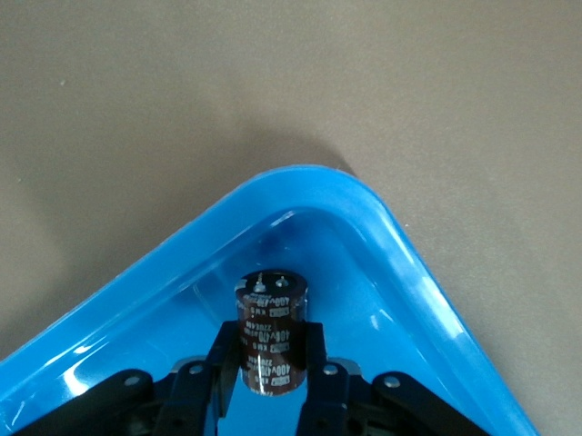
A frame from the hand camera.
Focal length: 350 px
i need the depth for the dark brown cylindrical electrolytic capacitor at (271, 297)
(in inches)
5.3 inches
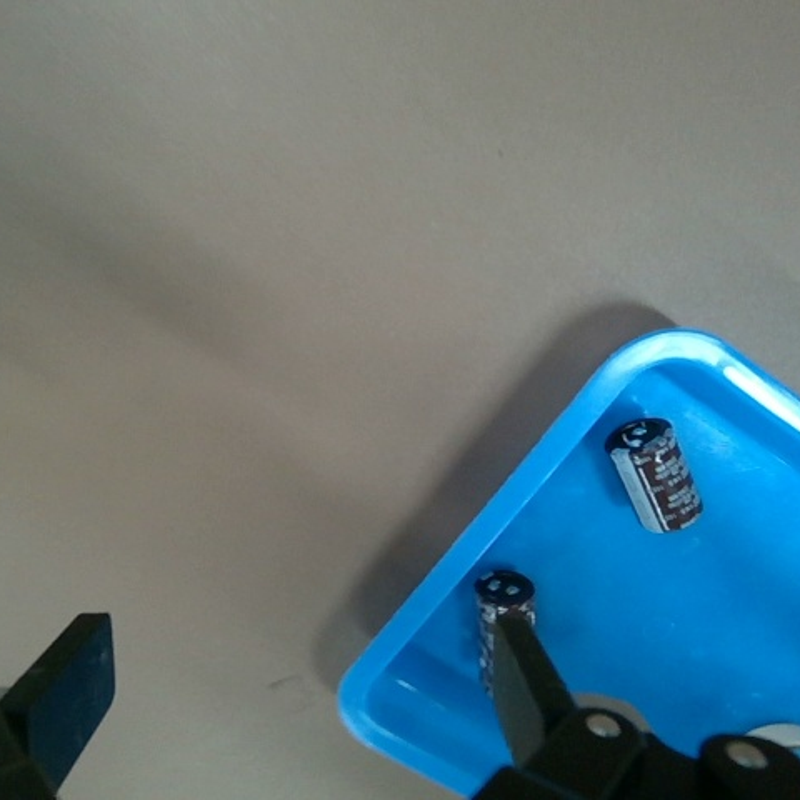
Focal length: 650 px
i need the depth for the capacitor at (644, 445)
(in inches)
11.0 inches
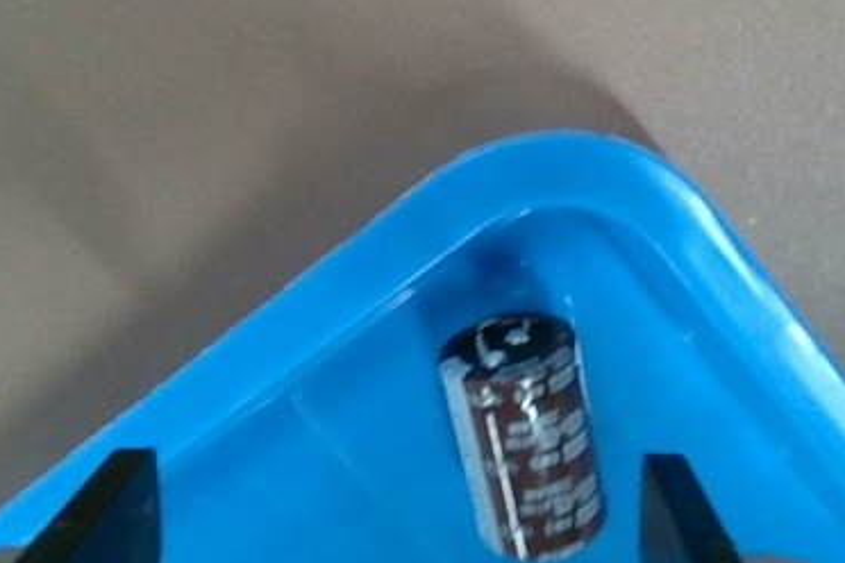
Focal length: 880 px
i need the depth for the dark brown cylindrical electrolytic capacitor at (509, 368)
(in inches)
6.9 inches
